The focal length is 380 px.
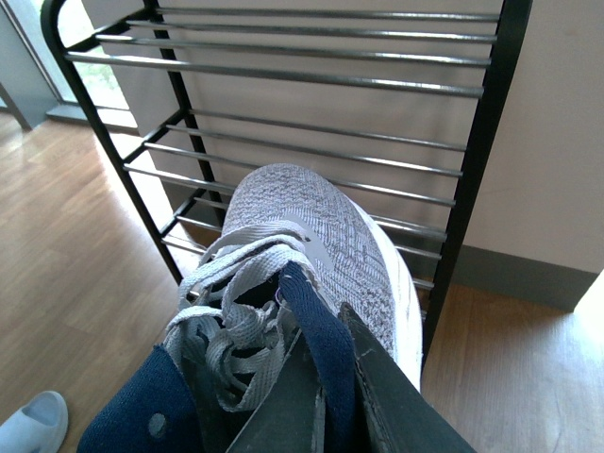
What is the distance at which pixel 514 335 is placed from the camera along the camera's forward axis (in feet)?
2.246

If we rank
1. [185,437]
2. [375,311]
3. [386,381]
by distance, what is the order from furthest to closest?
1. [375,311]
2. [185,437]
3. [386,381]

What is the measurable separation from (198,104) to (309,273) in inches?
24.40

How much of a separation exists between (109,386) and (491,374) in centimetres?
69.4

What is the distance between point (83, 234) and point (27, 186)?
16.57 inches

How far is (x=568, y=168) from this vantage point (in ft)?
1.616

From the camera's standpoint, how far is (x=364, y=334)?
8.0cm

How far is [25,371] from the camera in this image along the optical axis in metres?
0.743

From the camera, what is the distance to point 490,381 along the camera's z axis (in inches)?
24.88

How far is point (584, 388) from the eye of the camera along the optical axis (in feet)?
2.011

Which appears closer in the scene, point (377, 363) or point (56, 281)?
point (377, 363)

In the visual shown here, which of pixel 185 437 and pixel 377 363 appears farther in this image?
pixel 185 437

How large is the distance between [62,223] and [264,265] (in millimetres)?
1246

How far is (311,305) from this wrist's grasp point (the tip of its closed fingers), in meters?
0.022

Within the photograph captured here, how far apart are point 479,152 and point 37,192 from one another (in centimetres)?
140.4

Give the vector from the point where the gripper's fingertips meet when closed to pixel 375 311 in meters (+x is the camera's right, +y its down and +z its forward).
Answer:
(0.018, 0.007, 0.035)

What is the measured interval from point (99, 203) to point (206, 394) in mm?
1250

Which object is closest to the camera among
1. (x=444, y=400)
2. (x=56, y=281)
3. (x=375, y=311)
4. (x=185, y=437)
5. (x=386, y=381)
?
(x=386, y=381)

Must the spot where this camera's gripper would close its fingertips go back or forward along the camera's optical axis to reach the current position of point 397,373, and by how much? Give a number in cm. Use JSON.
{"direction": "back", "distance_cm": 3.1}

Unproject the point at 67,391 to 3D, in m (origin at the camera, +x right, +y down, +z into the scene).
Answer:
(-0.447, 0.305, 0.708)

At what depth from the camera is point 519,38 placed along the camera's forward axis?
28.7 cm

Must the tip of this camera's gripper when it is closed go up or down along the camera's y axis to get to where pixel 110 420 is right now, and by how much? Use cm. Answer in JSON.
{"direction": "down", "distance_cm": 2.4}

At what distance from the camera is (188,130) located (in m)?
0.633

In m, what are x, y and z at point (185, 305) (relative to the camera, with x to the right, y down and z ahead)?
(-0.036, 0.023, 0.116)

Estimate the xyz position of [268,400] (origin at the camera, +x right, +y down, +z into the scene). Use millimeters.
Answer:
(-6, 29, 63)

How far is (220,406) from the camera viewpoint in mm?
104

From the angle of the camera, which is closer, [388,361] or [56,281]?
[388,361]
